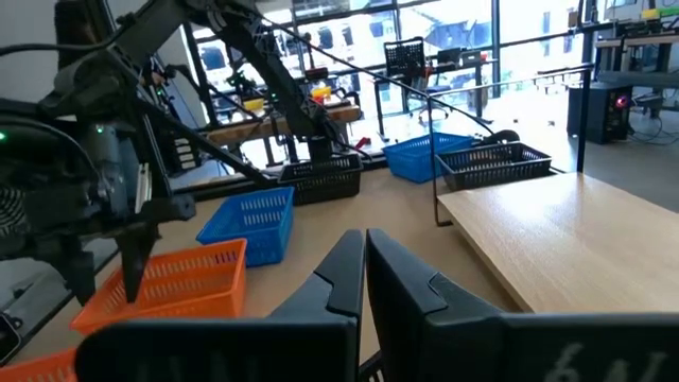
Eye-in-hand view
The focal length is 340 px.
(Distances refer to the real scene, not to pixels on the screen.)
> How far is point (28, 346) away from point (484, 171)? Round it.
63 centimeters.
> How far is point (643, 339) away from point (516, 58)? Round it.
415 centimeters.
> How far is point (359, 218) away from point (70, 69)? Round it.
41 centimeters.
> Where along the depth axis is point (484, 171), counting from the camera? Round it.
54 centimeters.
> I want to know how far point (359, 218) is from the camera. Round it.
56 centimeters.
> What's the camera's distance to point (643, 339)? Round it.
4 centimeters.
